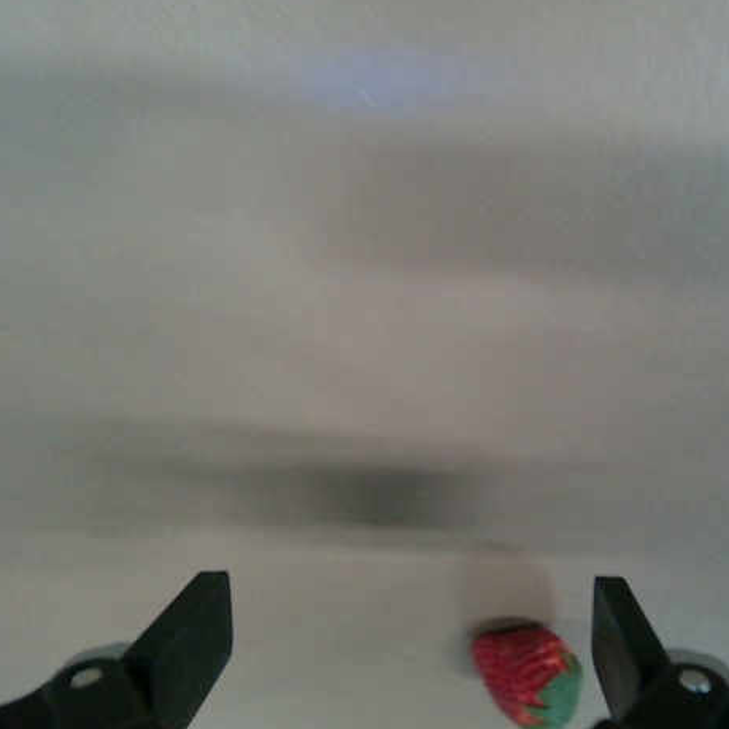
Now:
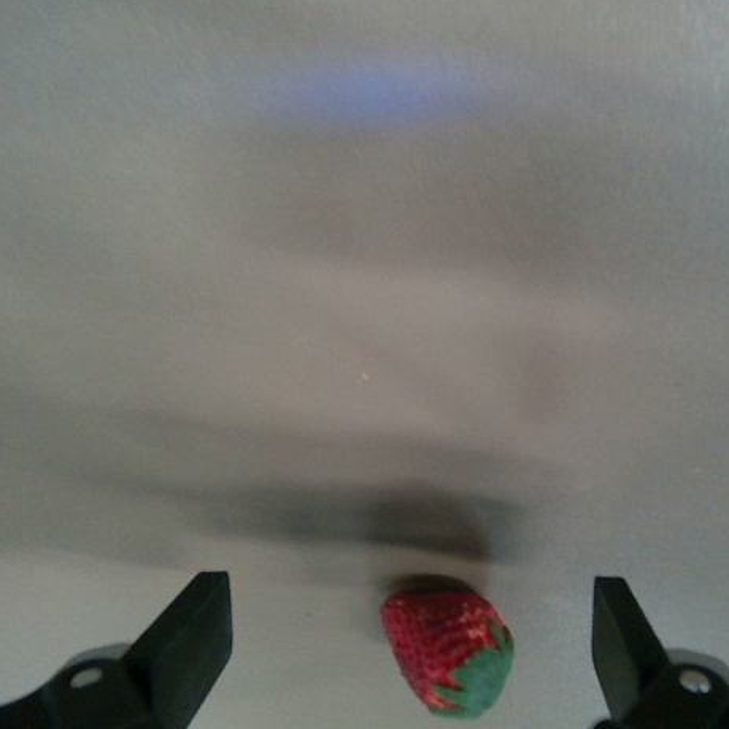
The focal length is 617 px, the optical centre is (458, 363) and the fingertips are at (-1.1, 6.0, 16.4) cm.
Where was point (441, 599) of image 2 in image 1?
[520, 636]
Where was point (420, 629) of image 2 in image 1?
[506, 662]
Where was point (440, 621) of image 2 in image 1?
[522, 654]
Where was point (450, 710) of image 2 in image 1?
[538, 726]
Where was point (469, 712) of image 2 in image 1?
[553, 726]
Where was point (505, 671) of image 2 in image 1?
[578, 689]
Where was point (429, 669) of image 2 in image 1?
[518, 693]
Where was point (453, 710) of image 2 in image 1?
[540, 726]
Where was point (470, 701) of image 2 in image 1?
[554, 716]
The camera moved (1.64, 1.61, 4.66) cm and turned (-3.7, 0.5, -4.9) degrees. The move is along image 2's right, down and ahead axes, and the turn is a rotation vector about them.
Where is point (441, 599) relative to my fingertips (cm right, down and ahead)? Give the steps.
Same point in image 1: (520, 636)
Lens distortion: small
Corrected for the turn = (520, 636) rotated by (3.7, -0.5, 4.9) degrees = (492, 593)
Disparity in x = 492 - 441 = 51 px
Pixels from centre = 492 - 458 = 34 px
Depth = (focal length * move right - pixels from centre * move ahead) / disparity = (617 * 1.64 - 34 * 4.66) / 51 = (1011.88 - 158.44) / 51 = 853.44 / 51 = 16.7 cm
Right of the camera = (x - centre x) * depth / focal length = (441 - 458) * 16.7 / 617 = -0.5 cm
Down from the camera = (y - centre y) * depth / focal length = (599 - 363) * 16.7 / 617 = 6.4 cm
From the fingertips = (right, down, depth) - fingertips = (-0.5, 6.4, 16.7) - (-1.1, 6.0, 16.4) = (0.6, 0.4, 0.3) cm
Between the fingers? yes
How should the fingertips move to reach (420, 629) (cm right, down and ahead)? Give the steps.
Same point in image 1: (506, 662)
Lens distortion: small
Corrected for the turn = (506, 662) rotated by (3.7, -0.5, 4.9) degrees = (476, 617)
Disparity in x = 476 - 420 = 56 px
Pixels from centre = 476 - 458 = 18 px
Depth = (focal length * move right - pixels from centre * move ahead) / disparity = (617 * 1.64 - 18 * 4.66) / 56 = (1011.88 - 83.88) / 56 = 928 / 56 = 16.6 cm
Right of the camera = (x - centre x) * depth / focal length = (420 - 458) * 16.6 / 617 = -1.0 cm
Down from the camera = (y - centre y) * depth / focal length = (629 - 363) * 16.6 / 617 = 7.2 cm
From the fingertips = (right, down, depth) - fingertips = (-1.0, 7.2, 16.6) - (-1.1, 6.0, 16.4) = (0.1, 1.2, 0.2) cm
Between the fingers? maybe
